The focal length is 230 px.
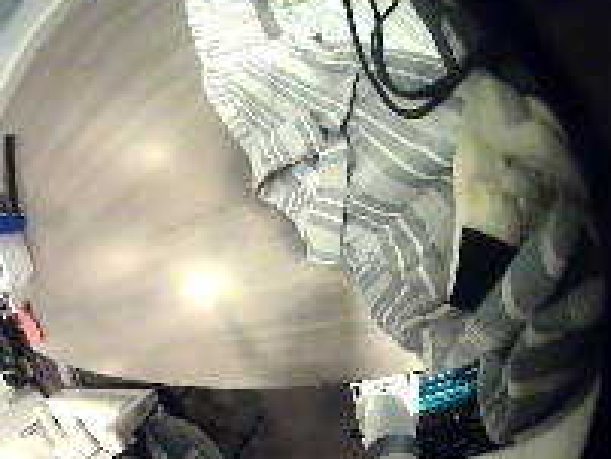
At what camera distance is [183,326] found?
336 millimetres

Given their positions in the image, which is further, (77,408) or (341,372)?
(77,408)

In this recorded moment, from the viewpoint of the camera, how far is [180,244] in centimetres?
33.1

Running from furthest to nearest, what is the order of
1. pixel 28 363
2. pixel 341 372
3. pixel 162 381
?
pixel 28 363, pixel 162 381, pixel 341 372

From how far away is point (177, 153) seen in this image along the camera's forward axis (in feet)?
1.073

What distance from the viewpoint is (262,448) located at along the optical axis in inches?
46.37

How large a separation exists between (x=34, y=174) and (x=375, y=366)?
0.931 m

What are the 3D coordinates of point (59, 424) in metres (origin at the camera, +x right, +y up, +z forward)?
(-2.708, -2.152, 0.849)

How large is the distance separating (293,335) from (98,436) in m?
2.110

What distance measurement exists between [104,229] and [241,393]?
1.360 meters

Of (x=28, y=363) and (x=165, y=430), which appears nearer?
(x=165, y=430)

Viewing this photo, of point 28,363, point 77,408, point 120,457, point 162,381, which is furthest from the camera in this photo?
point 28,363

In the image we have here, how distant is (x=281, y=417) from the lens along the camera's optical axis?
45.86 inches

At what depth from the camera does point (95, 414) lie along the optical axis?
28.90 inches

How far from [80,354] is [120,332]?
27.7cm

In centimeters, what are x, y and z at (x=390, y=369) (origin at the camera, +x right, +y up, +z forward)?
(14.4, -19.0, 31.3)

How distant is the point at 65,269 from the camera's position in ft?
1.183

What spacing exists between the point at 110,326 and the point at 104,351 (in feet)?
0.342

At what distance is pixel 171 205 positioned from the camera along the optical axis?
331mm

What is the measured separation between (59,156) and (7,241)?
37.0cm

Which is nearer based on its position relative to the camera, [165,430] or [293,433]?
[165,430]

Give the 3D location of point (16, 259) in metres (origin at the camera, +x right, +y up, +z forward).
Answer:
(-0.836, 0.002, 0.320)

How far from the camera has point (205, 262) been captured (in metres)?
0.329
